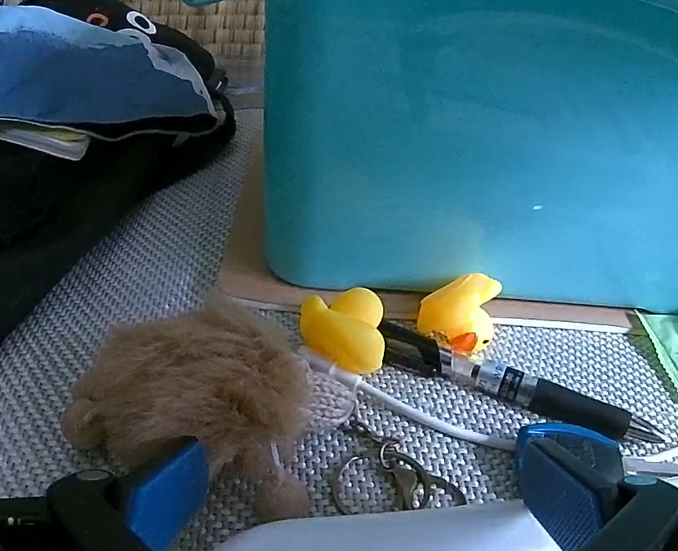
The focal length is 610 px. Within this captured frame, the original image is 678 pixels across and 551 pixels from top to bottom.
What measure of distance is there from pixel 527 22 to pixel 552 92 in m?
0.029

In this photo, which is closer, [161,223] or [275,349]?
[275,349]

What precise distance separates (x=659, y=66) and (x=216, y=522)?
0.691 ft

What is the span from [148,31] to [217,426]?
342 millimetres

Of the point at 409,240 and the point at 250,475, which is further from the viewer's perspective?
the point at 409,240

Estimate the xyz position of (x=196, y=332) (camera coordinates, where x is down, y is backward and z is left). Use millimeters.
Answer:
(16, -166, 40)

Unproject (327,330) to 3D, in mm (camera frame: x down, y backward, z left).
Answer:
(18, -205, 4)

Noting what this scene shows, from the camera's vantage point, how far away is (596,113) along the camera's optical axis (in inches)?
7.98

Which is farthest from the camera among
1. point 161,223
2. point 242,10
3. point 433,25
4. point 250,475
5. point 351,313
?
point 242,10

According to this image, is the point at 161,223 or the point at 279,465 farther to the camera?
the point at 161,223

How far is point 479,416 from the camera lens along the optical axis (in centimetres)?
20.6

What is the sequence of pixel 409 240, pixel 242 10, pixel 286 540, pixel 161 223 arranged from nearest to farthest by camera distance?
pixel 286 540 → pixel 409 240 → pixel 161 223 → pixel 242 10

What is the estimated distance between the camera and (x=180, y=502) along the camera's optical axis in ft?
0.381

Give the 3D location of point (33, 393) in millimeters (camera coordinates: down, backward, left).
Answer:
(40, -191, 107)

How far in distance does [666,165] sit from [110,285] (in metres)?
0.235

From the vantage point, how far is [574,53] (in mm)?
187

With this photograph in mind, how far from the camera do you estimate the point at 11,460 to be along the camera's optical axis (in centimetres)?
16.6

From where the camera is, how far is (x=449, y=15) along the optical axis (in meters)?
0.180

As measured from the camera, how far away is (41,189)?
26.7 centimetres

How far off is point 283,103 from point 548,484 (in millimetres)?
153

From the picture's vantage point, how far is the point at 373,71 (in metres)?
0.195

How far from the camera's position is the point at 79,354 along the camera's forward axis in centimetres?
21.1

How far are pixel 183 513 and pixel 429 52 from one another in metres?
0.155
